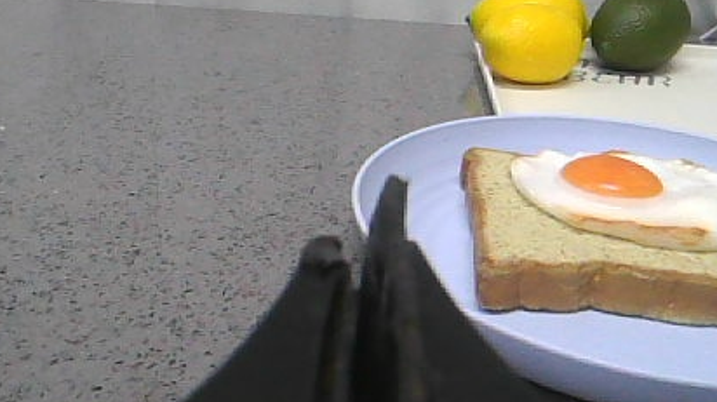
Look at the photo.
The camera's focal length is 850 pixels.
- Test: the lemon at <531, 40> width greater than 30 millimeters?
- yep
